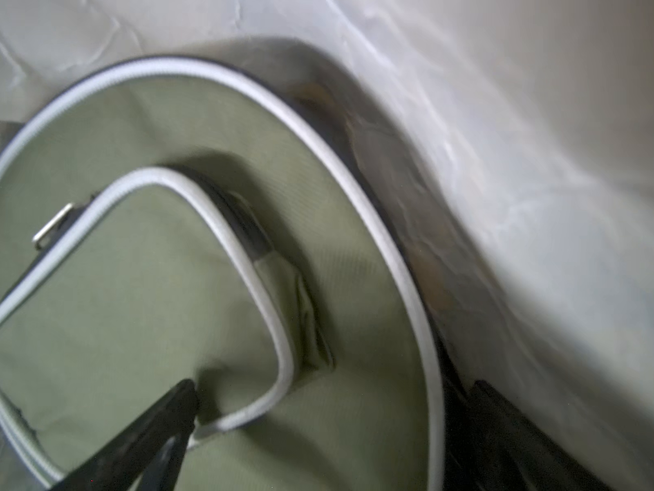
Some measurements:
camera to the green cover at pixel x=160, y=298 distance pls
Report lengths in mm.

100 mm

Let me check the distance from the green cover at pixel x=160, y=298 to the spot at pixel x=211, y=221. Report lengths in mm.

37 mm

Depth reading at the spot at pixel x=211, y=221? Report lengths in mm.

87 mm

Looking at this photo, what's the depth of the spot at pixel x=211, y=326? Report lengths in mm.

96 mm

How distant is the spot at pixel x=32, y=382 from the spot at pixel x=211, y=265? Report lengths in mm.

109 mm

